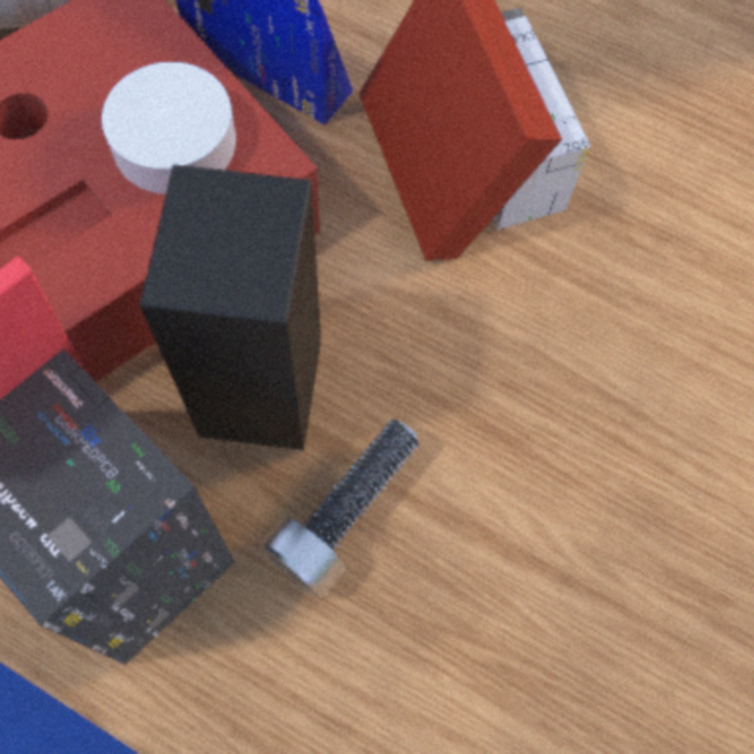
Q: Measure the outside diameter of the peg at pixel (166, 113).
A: about 4.9 cm
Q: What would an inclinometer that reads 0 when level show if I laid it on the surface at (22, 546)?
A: about 0 degrees
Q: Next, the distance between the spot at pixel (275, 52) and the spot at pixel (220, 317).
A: about 19.0 cm
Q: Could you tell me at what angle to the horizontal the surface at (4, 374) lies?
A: about 80 degrees
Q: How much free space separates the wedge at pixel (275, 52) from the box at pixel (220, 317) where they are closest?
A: about 10.9 cm
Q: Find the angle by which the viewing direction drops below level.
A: about 68 degrees
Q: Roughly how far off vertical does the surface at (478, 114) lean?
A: about 25 degrees
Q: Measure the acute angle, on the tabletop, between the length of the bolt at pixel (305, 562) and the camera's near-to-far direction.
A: about 34 degrees
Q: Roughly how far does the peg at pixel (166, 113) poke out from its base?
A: about 1.8 cm
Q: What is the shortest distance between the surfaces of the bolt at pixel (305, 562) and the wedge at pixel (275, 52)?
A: about 15.3 cm
